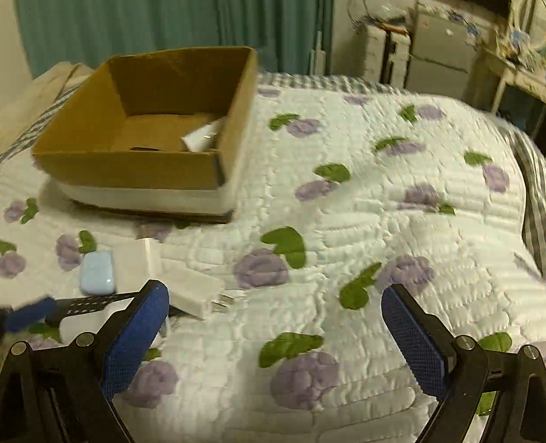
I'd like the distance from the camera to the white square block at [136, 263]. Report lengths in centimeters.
23.2 centimeters or so.
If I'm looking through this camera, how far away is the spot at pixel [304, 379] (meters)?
0.153 meters from the camera.
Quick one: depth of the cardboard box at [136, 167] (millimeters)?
I'd say 200 millimeters.
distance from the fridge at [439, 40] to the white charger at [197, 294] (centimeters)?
Roughly 173.1 centimeters.
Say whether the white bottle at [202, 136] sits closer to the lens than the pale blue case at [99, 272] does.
no
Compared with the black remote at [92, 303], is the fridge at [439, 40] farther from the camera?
yes
